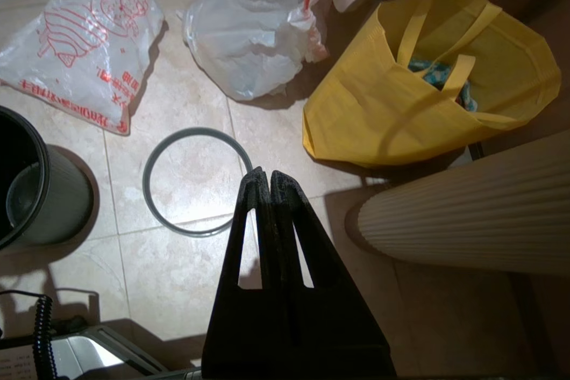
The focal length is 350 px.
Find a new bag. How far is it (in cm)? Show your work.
Pixel: (75, 59)
Opposite edges: (19, 30), (146, 71)
Apparent size = √((146 − 19)² + (71 − 30)²) = 133 px
True size ≈ 28.1 cm
Distance = focal length × true size / apparent size = 350 × 28.1 / 133 = 73.9 cm
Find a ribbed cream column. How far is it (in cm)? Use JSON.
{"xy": [478, 215], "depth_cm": 40.7}
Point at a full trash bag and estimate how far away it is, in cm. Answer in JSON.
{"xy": [247, 43], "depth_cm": 68.5}
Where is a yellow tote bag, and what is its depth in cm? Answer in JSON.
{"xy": [424, 86], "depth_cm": 48.2}
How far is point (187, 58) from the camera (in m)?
0.853
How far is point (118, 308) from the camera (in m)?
0.758
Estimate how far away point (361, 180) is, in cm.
83.1
